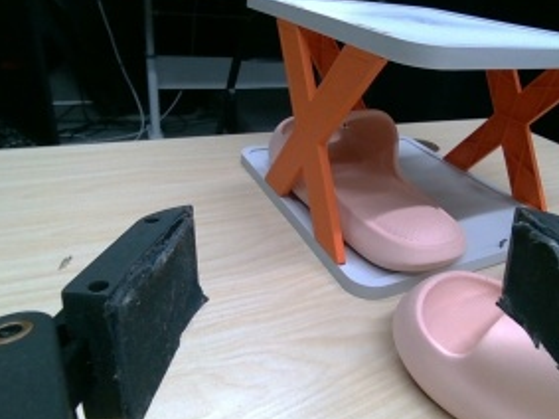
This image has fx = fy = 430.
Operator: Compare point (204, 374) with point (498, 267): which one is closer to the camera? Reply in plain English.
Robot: Point (204, 374) is in front.
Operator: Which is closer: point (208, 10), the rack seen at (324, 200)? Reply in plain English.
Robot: The rack seen at (324, 200) is the nearer one.
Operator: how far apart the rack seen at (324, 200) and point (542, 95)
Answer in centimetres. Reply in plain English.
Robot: My estimate is 24.5 cm.
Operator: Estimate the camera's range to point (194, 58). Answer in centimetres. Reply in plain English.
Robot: Around 197.8 cm.
